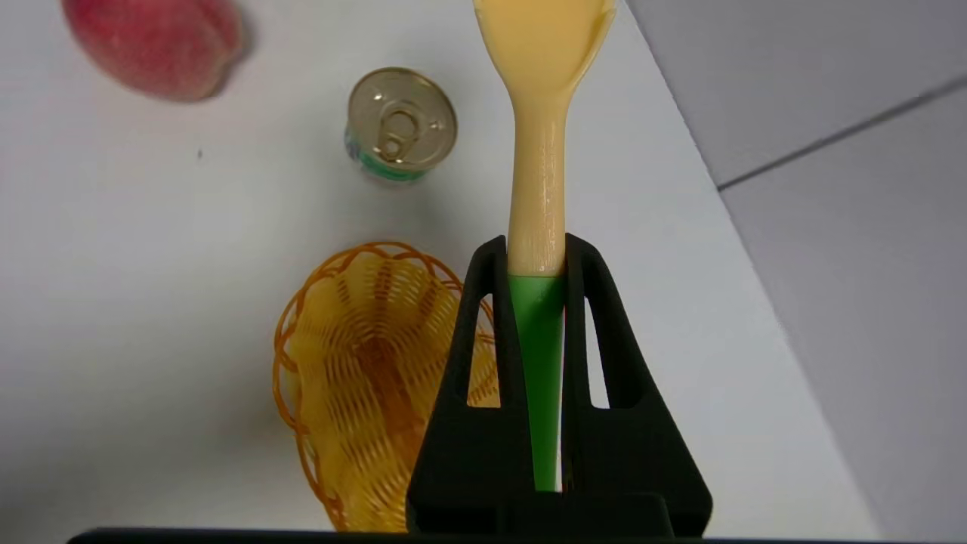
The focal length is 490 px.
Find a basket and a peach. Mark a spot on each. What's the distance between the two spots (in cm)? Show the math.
Basket: pixel (363, 378), depth ≈ 27.1 cm
Peach: pixel (154, 45), depth ≈ 22.6 cm
Offset across the image ≈ 18.5 cm
Depth offset = 27.1 − 22.6 = 4.5 cm
Distance = √(offset across the image² + depth offset²) = √(18.5² + 4.5²) = 19.0 cm
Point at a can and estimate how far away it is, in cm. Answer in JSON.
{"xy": [400, 125], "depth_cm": 29.8}
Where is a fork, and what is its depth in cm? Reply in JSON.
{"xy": [537, 219], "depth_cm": 11.5}
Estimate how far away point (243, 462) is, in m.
0.254
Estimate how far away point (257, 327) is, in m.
0.271
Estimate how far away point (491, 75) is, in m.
0.379
